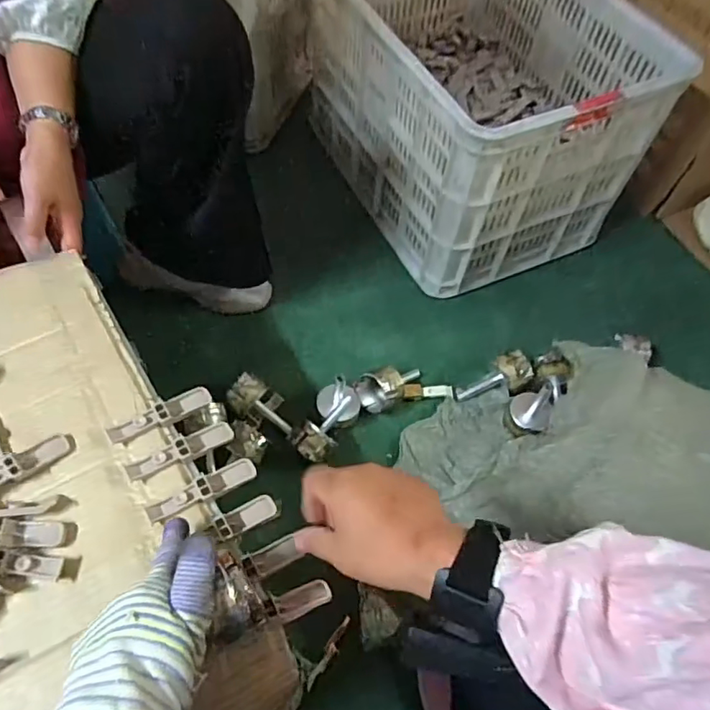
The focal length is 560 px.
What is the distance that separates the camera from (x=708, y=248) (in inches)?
42.58

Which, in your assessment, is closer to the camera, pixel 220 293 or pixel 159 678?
pixel 159 678

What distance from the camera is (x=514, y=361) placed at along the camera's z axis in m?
0.832

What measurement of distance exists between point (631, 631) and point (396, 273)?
0.793 meters

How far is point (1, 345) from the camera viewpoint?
0.533m

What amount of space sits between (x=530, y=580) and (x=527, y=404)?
56.7 cm

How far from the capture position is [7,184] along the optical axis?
63.7 cm

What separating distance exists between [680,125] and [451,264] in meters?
0.421

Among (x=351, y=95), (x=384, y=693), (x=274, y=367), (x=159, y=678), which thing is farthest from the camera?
(x=351, y=95)

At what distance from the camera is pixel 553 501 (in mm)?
668

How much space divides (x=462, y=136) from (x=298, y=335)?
354 mm

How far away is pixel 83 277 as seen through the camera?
58.2cm

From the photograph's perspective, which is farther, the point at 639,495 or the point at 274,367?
the point at 274,367

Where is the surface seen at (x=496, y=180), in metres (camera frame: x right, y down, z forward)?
(0.182, -0.222, 0.799)

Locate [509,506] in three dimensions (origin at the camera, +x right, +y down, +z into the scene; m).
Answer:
(0.185, 0.189, 0.682)

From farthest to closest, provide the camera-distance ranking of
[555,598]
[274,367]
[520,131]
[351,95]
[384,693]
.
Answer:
[351,95] → [274,367] → [520,131] → [384,693] → [555,598]

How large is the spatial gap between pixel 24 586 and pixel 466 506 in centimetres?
51.0

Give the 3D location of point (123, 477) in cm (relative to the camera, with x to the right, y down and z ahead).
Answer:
(-19.9, 10.7, 45.5)

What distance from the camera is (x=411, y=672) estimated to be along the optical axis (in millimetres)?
623

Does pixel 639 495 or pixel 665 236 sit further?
pixel 665 236

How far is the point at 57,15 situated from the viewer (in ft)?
1.971

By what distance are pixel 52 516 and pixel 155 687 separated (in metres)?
0.211

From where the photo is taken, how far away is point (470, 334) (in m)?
0.977
